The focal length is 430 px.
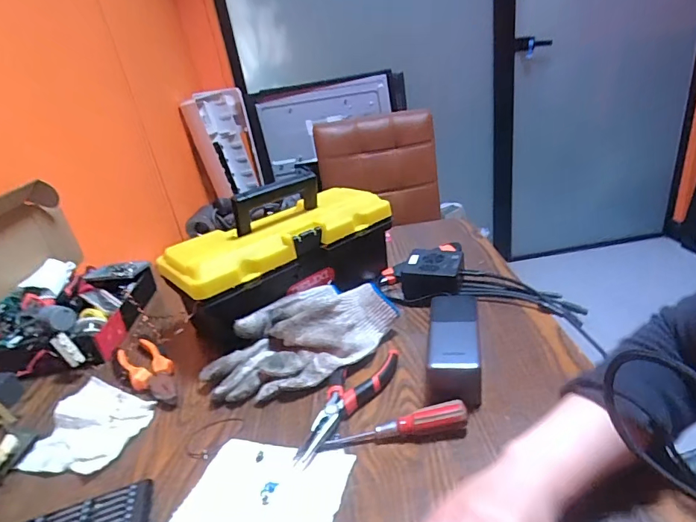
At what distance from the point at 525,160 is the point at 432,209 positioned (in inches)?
29.04

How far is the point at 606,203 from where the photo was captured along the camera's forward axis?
197.9 cm

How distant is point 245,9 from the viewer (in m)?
1.823

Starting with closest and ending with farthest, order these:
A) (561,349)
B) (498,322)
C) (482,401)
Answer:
1. (482,401)
2. (561,349)
3. (498,322)

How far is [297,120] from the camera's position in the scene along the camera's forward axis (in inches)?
65.18

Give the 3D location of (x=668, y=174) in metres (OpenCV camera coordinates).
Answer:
(1.509, -0.407, 1.918)

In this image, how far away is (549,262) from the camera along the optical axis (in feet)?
6.554

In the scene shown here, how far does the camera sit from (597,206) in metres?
1.978

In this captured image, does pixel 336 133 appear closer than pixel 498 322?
No

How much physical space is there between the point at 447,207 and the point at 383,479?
157.3cm

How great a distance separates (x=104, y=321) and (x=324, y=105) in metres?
1.205

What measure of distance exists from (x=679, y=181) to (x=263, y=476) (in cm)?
228.3

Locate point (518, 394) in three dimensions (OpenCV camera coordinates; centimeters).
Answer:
(17.3, 13.5, 42.7)

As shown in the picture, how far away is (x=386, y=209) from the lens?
0.628m

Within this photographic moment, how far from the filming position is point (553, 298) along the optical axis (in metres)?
0.555

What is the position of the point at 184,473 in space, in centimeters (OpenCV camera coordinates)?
(-14.6, 19.3, 40.8)

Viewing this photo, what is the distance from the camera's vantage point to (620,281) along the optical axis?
6.444 ft

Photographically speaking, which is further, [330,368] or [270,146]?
[270,146]

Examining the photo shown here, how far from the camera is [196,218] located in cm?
110.0

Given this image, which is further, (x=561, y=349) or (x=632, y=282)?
(x=632, y=282)

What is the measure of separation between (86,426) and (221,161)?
3.644 ft

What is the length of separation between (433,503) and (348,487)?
0.234 ft

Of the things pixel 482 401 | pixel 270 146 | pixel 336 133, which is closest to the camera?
pixel 482 401
